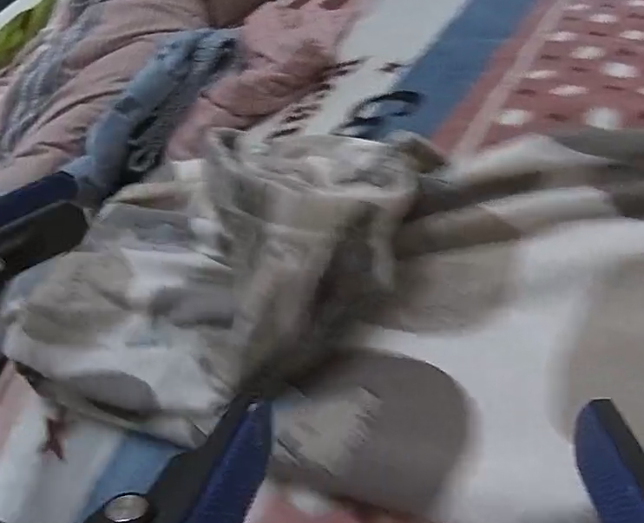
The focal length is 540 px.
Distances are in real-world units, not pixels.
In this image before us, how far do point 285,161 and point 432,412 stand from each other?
124 millimetres

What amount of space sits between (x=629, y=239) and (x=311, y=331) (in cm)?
13.4

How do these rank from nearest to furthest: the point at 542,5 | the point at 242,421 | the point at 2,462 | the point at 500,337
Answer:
the point at 242,421, the point at 500,337, the point at 2,462, the point at 542,5

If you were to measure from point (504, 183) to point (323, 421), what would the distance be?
0.138 m

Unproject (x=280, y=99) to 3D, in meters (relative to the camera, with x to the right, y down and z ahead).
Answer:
(-0.043, -0.155, 0.499)

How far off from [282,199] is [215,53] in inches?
14.44

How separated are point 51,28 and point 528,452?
1312 mm

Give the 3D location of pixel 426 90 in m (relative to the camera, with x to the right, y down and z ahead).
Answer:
(0.078, -0.133, 0.395)

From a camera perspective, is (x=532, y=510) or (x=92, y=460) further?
(x=92, y=460)

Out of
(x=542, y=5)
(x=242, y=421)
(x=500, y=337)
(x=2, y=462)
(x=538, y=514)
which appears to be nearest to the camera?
(x=242, y=421)

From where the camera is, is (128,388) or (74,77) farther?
(74,77)

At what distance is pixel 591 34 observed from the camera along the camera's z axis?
349mm

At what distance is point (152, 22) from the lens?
0.903 metres

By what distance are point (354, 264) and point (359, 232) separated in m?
0.014

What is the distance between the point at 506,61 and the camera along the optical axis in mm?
373

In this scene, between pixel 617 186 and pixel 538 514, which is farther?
pixel 617 186

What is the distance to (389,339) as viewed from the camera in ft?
0.691

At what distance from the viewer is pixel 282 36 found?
1.653ft

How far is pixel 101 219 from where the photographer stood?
39.1cm

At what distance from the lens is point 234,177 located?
0.231m

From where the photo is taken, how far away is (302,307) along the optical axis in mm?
208

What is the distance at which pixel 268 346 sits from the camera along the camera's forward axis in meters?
0.211

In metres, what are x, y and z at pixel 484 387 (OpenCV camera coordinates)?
(0.056, 0.044, 0.177)
